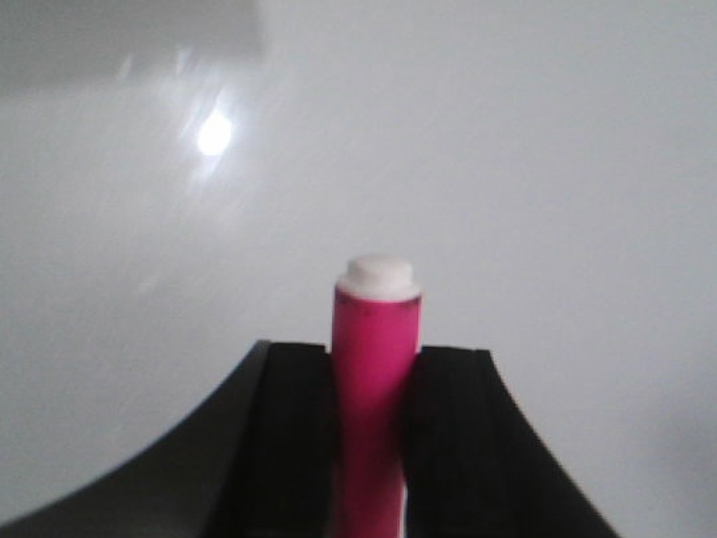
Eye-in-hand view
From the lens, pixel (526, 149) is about 27.0 cm away.
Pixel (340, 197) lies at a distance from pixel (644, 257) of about 12.6 cm.
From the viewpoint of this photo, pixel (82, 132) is 25.8 cm away.
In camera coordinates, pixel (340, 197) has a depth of 26.1 cm.
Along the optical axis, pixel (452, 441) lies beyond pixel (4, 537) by 2.3 cm.
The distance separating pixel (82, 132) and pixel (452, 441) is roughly 22.1 cm.
